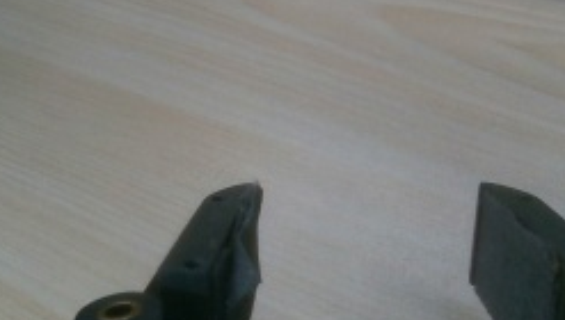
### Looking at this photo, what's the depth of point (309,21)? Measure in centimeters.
About 19.5 cm.

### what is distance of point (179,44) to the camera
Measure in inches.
About 8.1 in.

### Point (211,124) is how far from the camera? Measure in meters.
About 0.184 m.

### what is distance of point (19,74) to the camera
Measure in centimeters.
About 22.1 cm.

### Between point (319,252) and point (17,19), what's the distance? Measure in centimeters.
About 18.2 cm.

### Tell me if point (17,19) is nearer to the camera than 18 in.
Yes.

